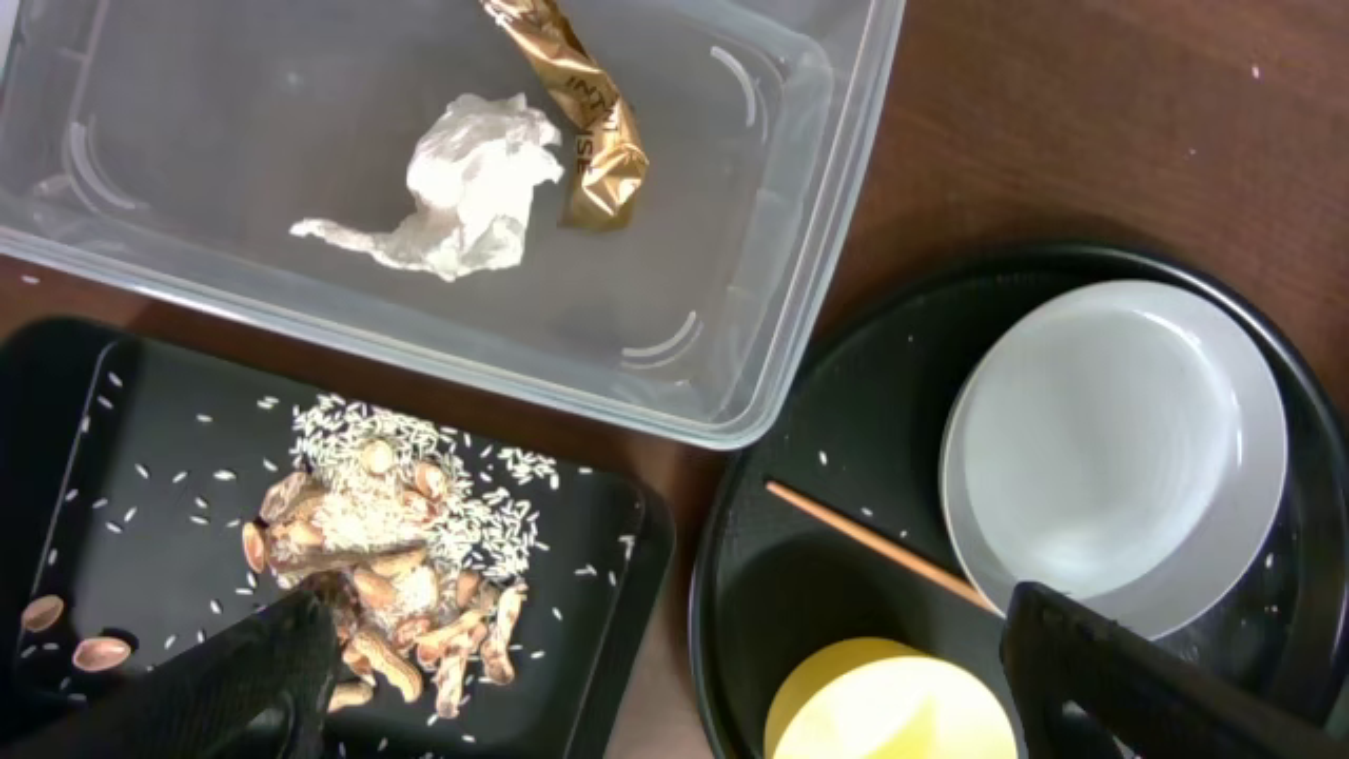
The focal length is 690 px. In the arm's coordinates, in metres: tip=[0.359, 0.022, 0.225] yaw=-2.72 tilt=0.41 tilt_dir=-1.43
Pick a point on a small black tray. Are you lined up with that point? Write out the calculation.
Small black tray: pixel (138, 578)
Spot straight below the gripper: (613, 420)
Error right in the image ≈ -0.214 m
Error up in the image ≈ -0.071 m
Image right, in the arm's axes = (cos(yaw), sin(yaw)) = (cos(-2.72), sin(-2.72)) = (-0.912, -0.409)
Image up, in the arm's axes = (-sin(yaw), cos(yaw)) = (0.409, -0.912)
Move = error right × image right + error up × image up = -0.214 × (-0.912, -0.409) + (-0.071) × (0.409, -0.912) = (0.166, 0.152) m
Target = tip + move = (0.359, 0.022) + (0.166, 0.152) = (0.525, 0.174) m
Distance to move = √(0.166² + 0.152²) = 0.225 m
Lined up (within 0.02 m)? 0.225 ≥ 0.02, so no
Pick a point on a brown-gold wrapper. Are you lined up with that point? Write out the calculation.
Brown-gold wrapper: pixel (605, 178)
Spot straight below the gripper: (613, 420)
Error right in the image ≈ -0.005 m
Error up in the image ≈ 0.108 m
Image right, in the arm's axes = (cos(yaw), sin(yaw)) = (cos(-2.72), sin(-2.72)) = (-0.912, -0.409)
Image up, in the arm's axes = (-sin(yaw), cos(yaw)) = (0.409, -0.912)
Move = error right × image right + error up × image up = -0.005 × (-0.912, -0.409) + 0.108 × (0.409, -0.912) = (0.049, -0.096) m
Target = tip + move = (0.359, 0.022) + (0.049, -0.096) = (0.408, -0.074) m
Distance to move = √(0.049² + (-0.096)²) = 0.108 m
Lined up (within 0.02 m)? 0.108 ≥ 0.02, so no
